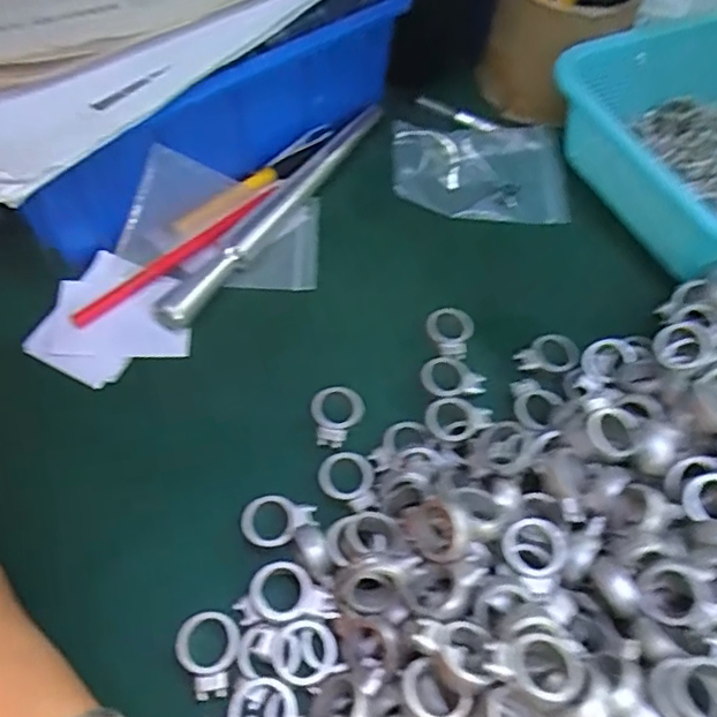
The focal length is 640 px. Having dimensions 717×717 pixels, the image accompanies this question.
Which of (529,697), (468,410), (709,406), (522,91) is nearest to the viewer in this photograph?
(529,697)

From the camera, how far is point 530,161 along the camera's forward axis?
0.451 metres

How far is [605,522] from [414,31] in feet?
1.148

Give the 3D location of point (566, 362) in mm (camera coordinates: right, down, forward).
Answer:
(120, 2, 370)

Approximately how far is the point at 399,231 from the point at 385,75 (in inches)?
5.07

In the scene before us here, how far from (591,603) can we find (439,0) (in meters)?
0.394

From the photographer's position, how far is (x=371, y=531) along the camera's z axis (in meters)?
0.300

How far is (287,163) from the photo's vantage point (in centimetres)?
44.2

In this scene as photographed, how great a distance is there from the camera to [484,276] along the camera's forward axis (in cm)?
41.7

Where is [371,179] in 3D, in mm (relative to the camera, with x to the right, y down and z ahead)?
(9, -127, 454)

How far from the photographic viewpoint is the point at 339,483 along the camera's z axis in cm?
32.6

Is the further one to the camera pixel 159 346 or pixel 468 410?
pixel 159 346

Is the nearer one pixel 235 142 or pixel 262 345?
pixel 262 345

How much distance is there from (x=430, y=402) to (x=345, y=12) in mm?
271

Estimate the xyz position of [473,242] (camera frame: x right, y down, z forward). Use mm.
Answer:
(77, -78, 431)

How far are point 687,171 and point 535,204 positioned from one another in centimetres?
11.4

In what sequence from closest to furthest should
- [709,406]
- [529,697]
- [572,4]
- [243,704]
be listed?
1. [529,697]
2. [243,704]
3. [709,406]
4. [572,4]

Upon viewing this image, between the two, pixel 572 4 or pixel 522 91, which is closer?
pixel 572 4

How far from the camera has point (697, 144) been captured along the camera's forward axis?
0.473m

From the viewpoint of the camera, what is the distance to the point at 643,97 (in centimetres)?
47.3

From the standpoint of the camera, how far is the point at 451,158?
44.6 centimetres

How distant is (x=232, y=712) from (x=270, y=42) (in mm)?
374

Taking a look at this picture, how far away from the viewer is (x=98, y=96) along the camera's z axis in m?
0.364
